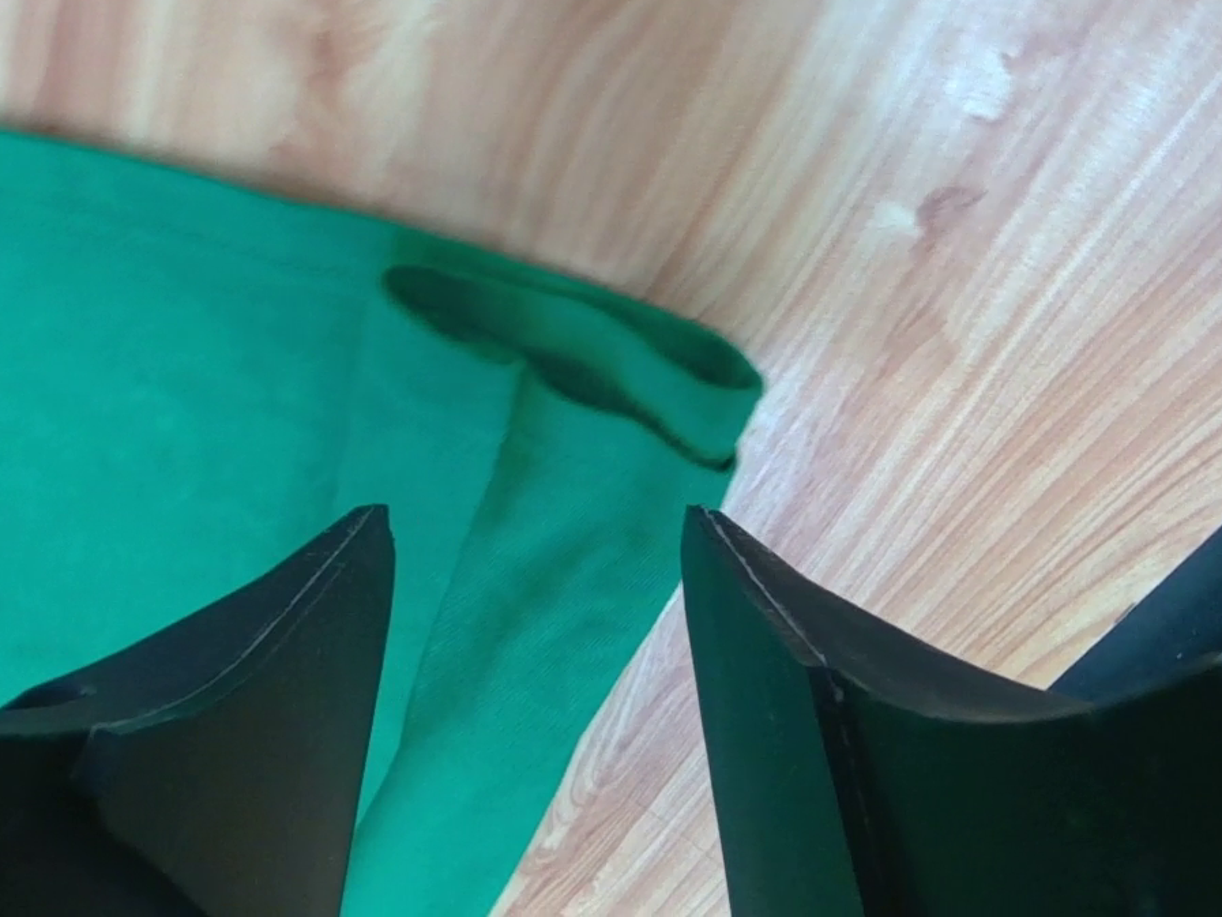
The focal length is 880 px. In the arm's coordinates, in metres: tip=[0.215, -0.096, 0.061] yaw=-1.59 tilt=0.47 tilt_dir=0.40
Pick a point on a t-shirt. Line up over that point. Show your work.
T-shirt: pixel (576, 345)
Where the gripper would land: (574, 422)
Offset right in the image ≈ 0.000 m
Offset up in the image ≈ 0.016 m
Image right, in the arm's axes = (cos(yaw), sin(yaw)) = (cos(-1.59), sin(-1.59)) = (-0.019, -1.000)
Image up, in the arm's axes = (-sin(yaw), cos(yaw)) = (1.000, -0.019)
Move = offset right × image right + offset up × image up = 0.000 × (-0.019, -1.000) + 0.016 × (1.000, -0.019) = (0.016, 0.000) m
Goal = tip + move = (0.215, -0.096) + (0.016, 0.000) = (0.231, -0.096) m
Distance to move = √(0.016² + 0.000²) = 0.016 m
Lined up before the move (within 0.02 m)? 0.016 < 0.02, so yes
